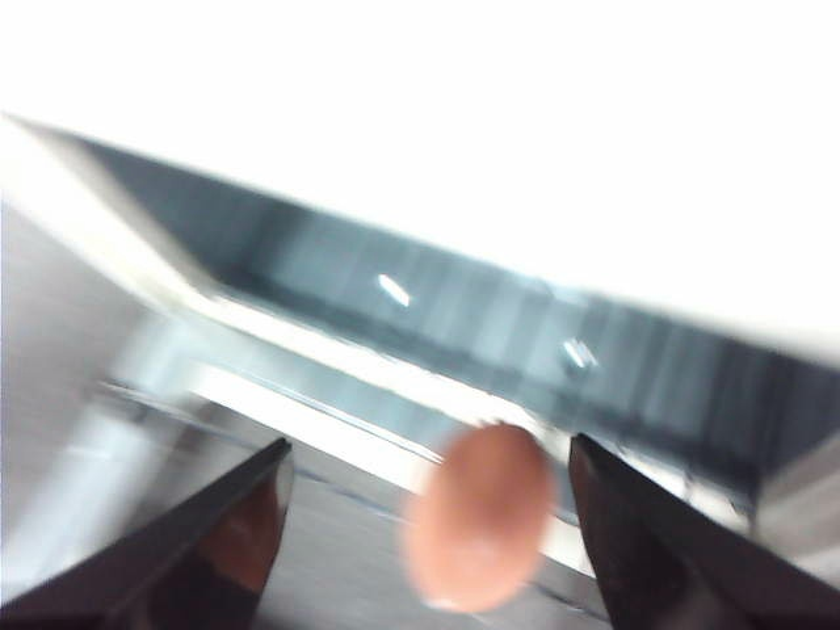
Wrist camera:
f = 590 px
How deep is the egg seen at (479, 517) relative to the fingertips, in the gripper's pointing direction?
3.3 cm
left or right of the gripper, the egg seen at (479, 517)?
right
